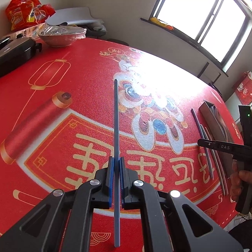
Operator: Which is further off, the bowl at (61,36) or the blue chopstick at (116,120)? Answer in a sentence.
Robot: Checking the bowl at (61,36) against the blue chopstick at (116,120), the farther from the camera turns out to be the bowl.
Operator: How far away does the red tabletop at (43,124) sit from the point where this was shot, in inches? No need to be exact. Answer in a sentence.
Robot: The red tabletop at (43,124) is at a depth of 6 inches.
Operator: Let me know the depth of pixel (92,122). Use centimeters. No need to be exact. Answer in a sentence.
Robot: Pixel (92,122) is at a depth of 20 centimeters.
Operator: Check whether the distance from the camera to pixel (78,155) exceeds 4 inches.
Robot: yes
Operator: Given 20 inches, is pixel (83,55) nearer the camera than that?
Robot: yes
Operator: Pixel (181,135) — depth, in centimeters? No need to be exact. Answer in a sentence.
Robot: Along the camera's viewing axis, pixel (181,135) is 26 centimeters out.
